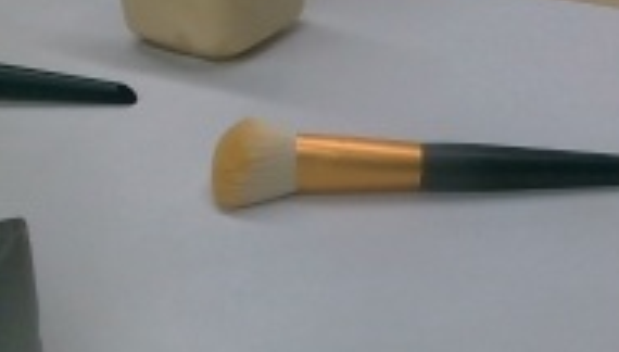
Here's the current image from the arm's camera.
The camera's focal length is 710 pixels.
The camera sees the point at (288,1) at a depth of 15 in.
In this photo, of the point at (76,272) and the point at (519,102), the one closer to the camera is the point at (76,272).
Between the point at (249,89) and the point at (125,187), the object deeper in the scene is the point at (249,89).
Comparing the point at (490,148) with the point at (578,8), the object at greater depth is the point at (578,8).
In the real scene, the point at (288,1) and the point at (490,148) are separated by 7 in, point to point.
